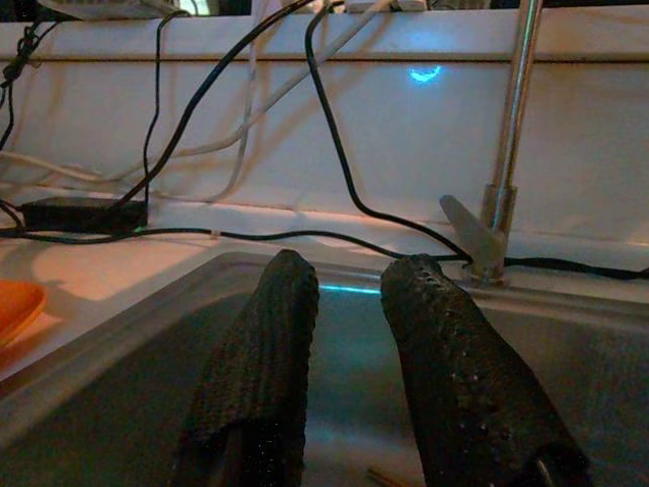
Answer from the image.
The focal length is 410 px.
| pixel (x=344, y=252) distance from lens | 44.8 centimeters |
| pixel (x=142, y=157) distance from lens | 49.9 centimeters |
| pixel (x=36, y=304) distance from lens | 27.8 centimeters |
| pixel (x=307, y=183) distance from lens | 46.3 centimeters |
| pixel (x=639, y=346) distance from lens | 32.0 centimeters |
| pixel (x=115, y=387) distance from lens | 26.6 centimeters |
